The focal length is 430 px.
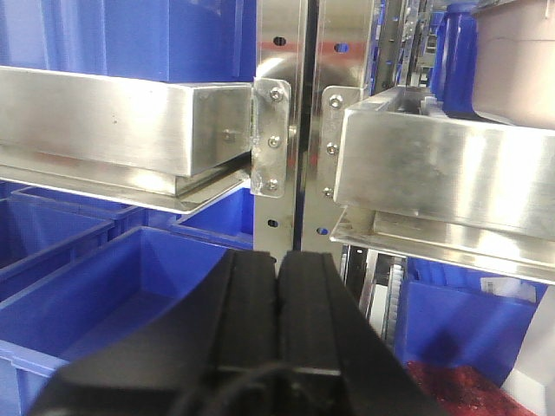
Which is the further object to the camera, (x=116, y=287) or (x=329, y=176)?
(x=116, y=287)

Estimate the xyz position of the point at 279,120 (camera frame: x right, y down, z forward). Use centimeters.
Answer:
(1.4, -7.1, 44.5)

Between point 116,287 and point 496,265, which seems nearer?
point 496,265

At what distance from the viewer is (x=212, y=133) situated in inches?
14.42

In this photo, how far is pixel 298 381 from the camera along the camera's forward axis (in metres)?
0.068

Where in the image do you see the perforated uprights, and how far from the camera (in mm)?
[279,61], 421 mm

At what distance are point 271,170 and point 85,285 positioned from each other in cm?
54.7

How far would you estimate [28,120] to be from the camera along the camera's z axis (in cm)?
36.8

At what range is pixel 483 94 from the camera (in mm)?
578

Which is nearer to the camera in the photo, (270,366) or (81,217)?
(270,366)

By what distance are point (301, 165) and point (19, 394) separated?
0.520 metres

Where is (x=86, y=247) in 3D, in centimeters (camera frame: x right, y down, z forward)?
(-38.2, 12.7, 91.7)

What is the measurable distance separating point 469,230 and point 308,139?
197 mm

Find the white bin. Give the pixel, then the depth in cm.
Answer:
(519, 56), 47.6 cm

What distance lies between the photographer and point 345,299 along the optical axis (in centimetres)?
9.2

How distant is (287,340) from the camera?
76 millimetres

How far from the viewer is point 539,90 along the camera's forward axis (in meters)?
0.454

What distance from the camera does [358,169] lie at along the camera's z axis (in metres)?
0.304

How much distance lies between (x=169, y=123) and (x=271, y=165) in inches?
6.59
